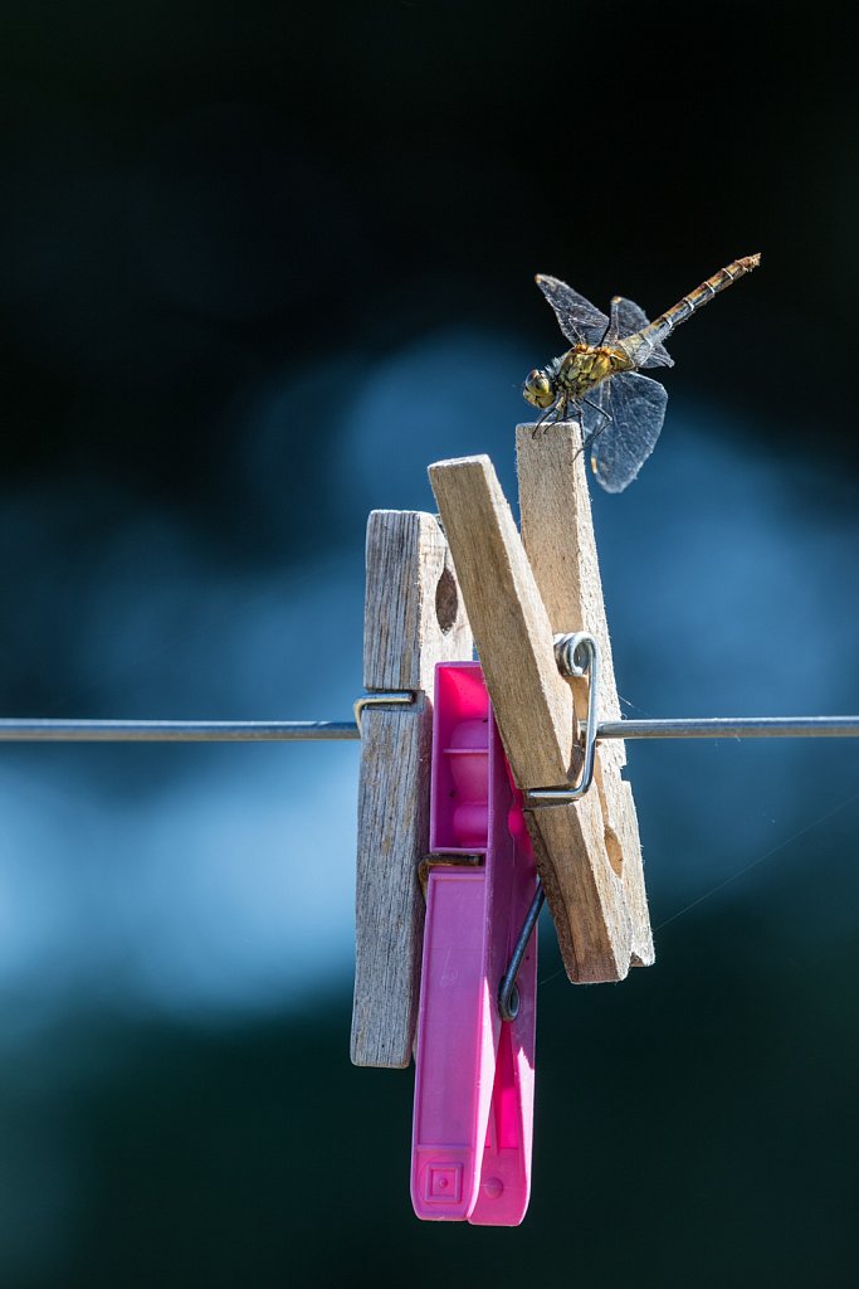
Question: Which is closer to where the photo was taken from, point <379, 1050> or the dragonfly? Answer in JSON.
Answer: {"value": "point <379, 1050>"}

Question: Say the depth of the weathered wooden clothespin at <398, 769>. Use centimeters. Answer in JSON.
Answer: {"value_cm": 24.8}

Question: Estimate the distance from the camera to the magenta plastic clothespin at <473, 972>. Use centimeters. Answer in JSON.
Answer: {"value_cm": 24.5}

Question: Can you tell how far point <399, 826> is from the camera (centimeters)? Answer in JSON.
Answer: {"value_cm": 24.9}

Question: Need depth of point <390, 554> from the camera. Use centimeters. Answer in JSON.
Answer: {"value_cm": 25.0}

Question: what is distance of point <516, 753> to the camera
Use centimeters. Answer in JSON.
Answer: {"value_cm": 24.3}

